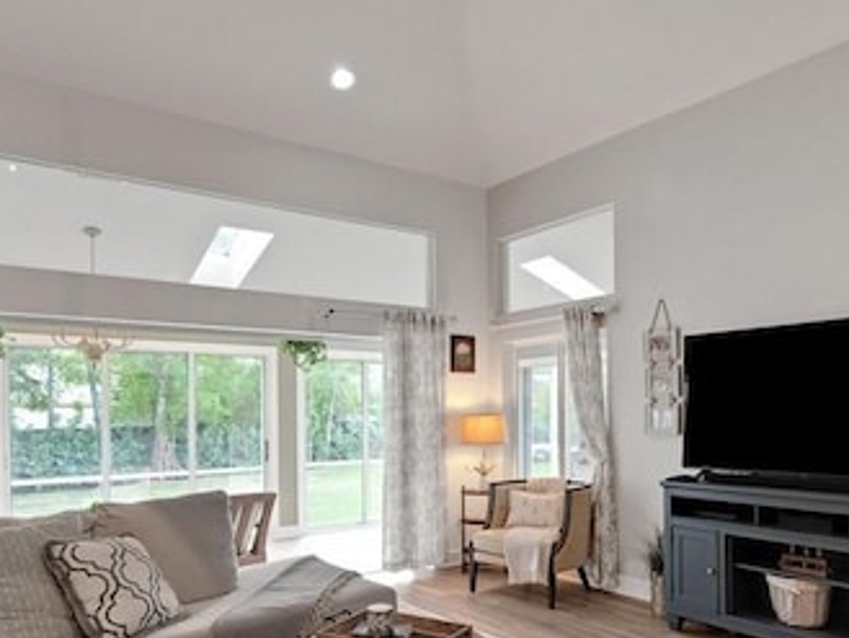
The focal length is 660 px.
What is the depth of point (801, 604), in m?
3.48
